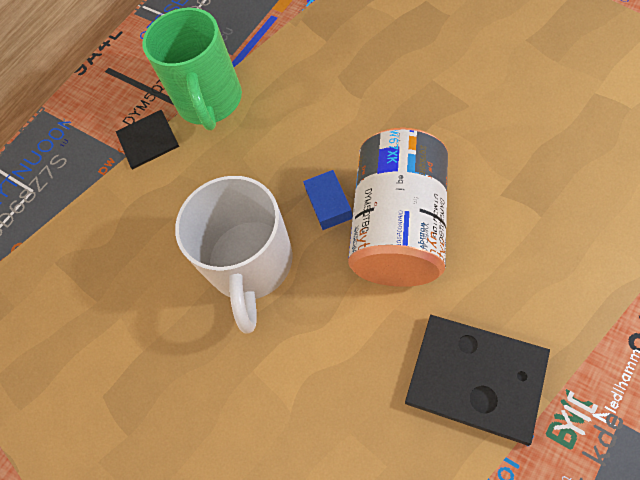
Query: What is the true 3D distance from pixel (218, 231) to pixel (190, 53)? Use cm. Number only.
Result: 19.7
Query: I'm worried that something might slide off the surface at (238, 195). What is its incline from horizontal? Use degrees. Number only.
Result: 89
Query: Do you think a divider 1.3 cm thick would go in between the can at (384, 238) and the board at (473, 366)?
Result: yep
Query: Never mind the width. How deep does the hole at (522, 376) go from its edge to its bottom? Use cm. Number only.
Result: 0.4
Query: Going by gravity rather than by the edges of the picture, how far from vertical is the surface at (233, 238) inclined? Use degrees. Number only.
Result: 90
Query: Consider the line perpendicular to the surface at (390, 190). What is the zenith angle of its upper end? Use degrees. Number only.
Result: 10
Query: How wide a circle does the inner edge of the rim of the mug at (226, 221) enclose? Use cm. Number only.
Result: 7.6
